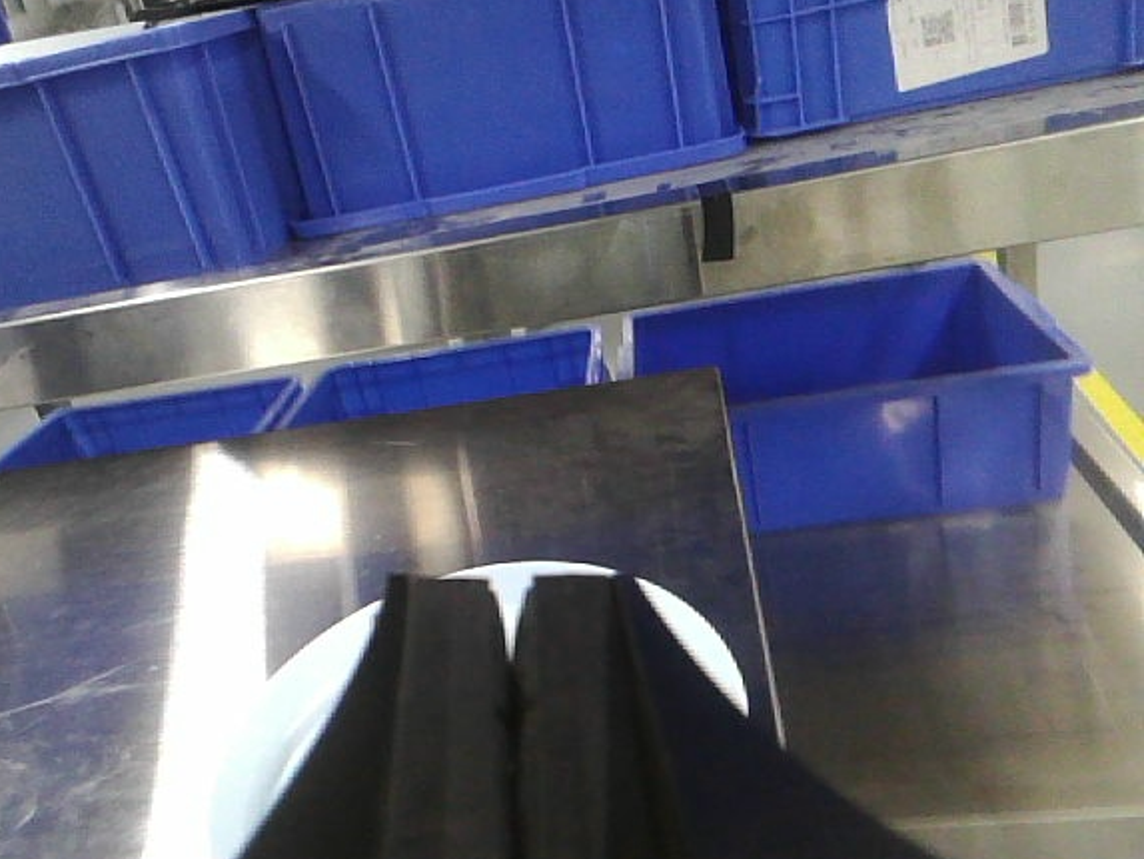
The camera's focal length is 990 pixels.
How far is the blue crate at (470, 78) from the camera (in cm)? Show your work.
Actual size ≈ 34.1 cm
Edge pixels: (284, 114), (718, 31)
Size in the image = √((718 - 284)² + (114 - 31)²) = 442 px
Distance = focal length · actual size / size in the image = 990 · 34.1 / 442 = 76.4 cm
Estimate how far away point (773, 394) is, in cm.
137.3
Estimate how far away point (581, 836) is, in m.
0.080
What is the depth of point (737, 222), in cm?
57.8
